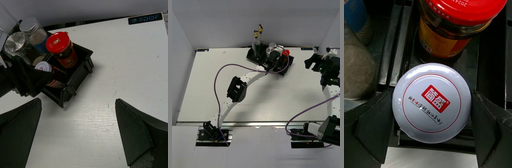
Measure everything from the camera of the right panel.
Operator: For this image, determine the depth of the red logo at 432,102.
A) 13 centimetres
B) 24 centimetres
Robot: A
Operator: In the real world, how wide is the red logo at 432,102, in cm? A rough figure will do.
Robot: 1 centimetre
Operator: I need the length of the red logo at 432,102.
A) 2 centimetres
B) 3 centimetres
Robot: A
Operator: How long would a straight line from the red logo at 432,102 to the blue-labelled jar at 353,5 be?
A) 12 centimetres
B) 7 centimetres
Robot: A
